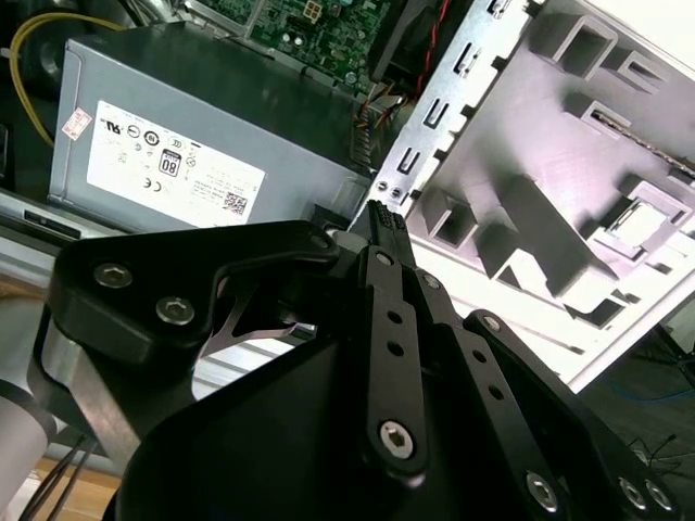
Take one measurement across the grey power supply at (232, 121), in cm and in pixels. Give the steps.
Physical size ≈ 16.6 cm
Opposite edges: (56, 135), (352, 113)
Size in the image = √((352 − 56)² + (135 − 113)²) = 297 px
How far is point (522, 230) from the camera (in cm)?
32.5
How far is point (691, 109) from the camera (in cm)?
32.4
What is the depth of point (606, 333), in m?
0.455
